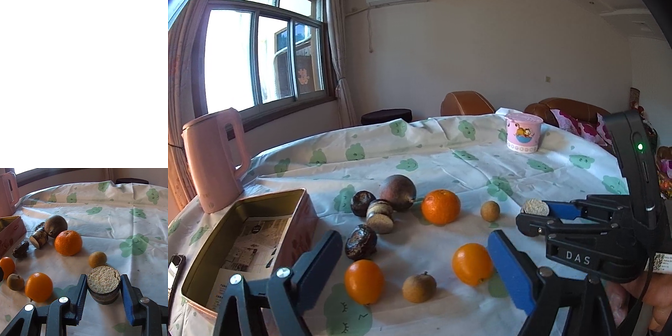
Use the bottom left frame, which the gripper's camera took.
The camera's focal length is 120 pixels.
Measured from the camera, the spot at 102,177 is 1984 mm away.
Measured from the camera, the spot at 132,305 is 69 mm away.
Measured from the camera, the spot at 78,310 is 76 mm away.
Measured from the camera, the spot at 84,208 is 352 mm away.
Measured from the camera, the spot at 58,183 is 1396 mm away.
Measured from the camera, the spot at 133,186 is 331 mm away.
